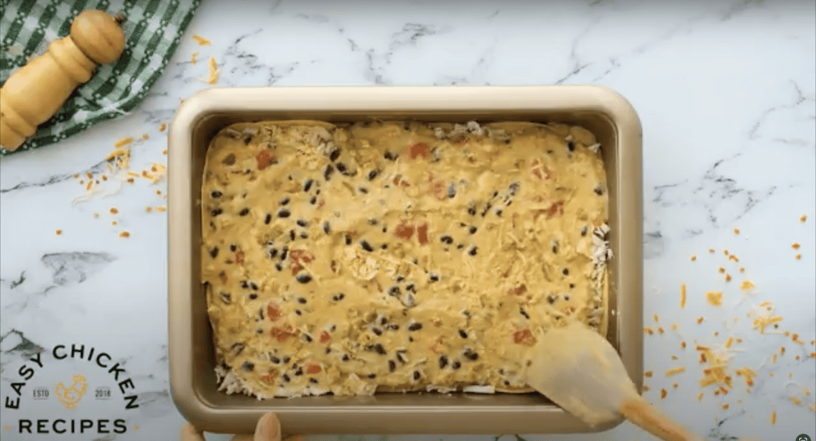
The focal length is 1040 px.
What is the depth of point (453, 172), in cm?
82.1
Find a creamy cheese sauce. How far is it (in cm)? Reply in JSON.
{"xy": [397, 252], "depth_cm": 81.8}
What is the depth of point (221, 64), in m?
0.874
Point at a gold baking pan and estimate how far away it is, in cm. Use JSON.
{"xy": [419, 109], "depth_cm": 77.5}
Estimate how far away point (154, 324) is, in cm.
88.1
